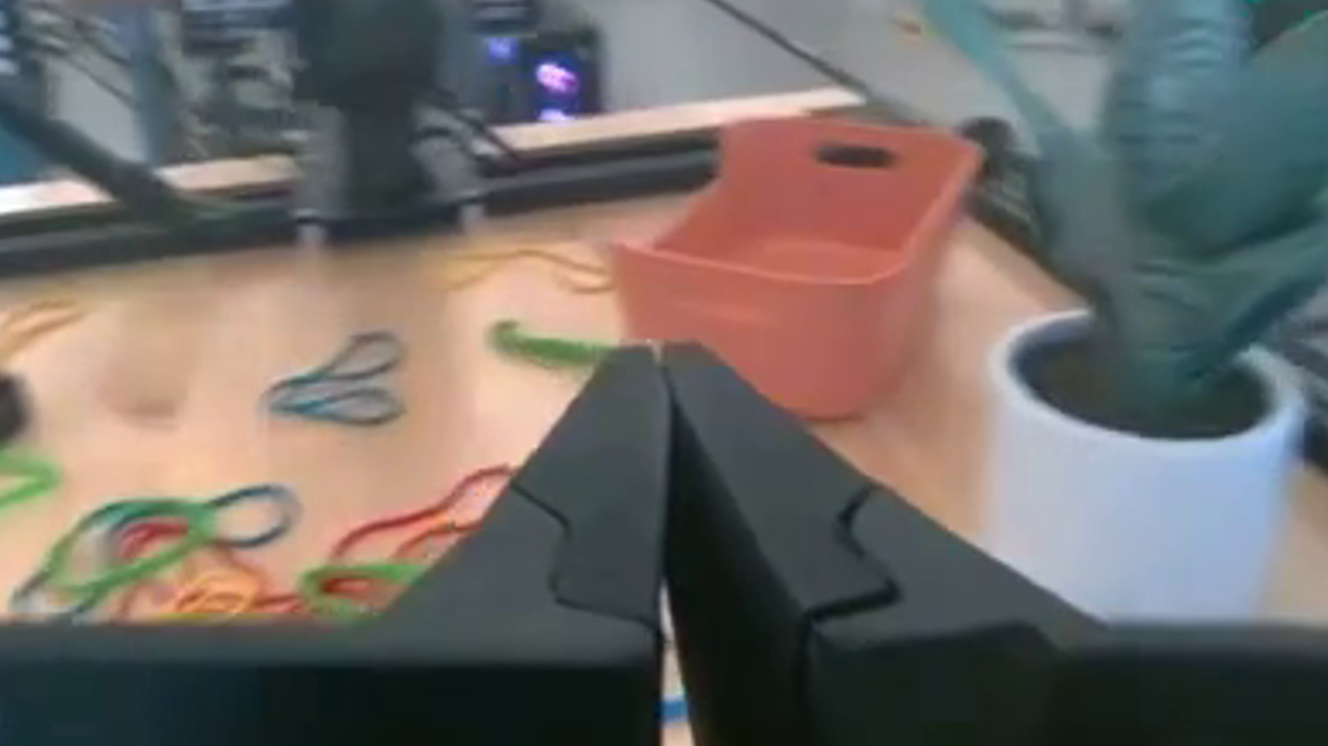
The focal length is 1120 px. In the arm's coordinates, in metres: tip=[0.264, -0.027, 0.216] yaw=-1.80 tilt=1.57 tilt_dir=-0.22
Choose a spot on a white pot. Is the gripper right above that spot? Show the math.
White pot: pixel (1134, 518)
Going straight down, the gripper lands: below the image
Offset right in the image ≈ 0.180 m
Offset up in the image ≈ 0.223 m
Image right, in the arm's axes = (cos(yaw), sin(yaw)) = (cos(-1.80), sin(-1.80)) = (-0.227, -0.974)
Image up, in the arm's axes = (-sin(yaw), cos(yaw)) = (0.974, -0.227)
Move = offset right · image right + offset up · image up = 0.180 · (-0.227, -0.974) + 0.223 · (0.974, -0.227) = (0.176, -0.226) m
Goal = tip + move = (0.264, -0.027) + (0.176, -0.226) = (0.440, -0.253) m
Length of the move = √(0.176² + (-0.226)²) = 0.286 m
Lined up (within 0.02 m)? 0.286 ≥ 0.02, so no
